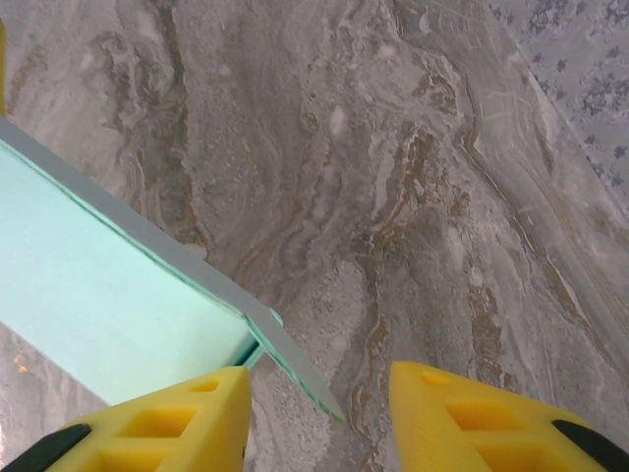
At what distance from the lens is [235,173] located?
0.320 meters

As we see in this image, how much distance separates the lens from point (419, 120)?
0.379 meters

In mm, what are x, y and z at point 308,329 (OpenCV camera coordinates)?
(-6, 70, 287)

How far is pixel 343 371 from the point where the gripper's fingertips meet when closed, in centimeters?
20.0

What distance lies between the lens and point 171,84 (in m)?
0.338

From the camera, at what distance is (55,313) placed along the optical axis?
88mm

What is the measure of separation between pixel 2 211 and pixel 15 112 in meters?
0.283

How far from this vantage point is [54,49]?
1.071 feet

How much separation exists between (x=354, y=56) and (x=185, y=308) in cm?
36.7

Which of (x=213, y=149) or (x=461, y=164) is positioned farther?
(x=461, y=164)

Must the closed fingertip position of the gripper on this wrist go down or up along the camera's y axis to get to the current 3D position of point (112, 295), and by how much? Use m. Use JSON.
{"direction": "up", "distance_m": 0.022}

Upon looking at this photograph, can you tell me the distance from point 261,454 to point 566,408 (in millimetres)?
244

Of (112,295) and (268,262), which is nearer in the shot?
(112,295)

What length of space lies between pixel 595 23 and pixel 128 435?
20.23 inches

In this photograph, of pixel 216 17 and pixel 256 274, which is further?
pixel 216 17

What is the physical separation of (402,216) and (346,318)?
0.342ft

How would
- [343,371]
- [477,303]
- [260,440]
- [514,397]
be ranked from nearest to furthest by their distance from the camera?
[514,397]
[260,440]
[343,371]
[477,303]

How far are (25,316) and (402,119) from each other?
0.351m

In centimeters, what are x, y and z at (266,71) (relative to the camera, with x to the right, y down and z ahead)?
(-4.6, -15.7, 36.3)

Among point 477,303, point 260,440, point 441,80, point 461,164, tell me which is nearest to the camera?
point 260,440

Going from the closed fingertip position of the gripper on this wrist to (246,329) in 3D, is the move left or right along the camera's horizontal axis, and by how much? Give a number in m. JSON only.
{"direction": "left", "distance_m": 0.019}

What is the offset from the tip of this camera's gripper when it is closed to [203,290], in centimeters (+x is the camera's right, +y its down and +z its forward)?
(-2.9, -2.2, 0.1)

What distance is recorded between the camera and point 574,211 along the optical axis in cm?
37.8

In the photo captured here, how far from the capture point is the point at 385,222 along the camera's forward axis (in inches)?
13.07

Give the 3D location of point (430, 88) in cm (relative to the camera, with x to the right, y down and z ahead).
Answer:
(12.0, -15.3, 39.7)

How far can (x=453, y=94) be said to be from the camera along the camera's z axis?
0.400 m

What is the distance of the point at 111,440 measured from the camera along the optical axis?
0.061 meters
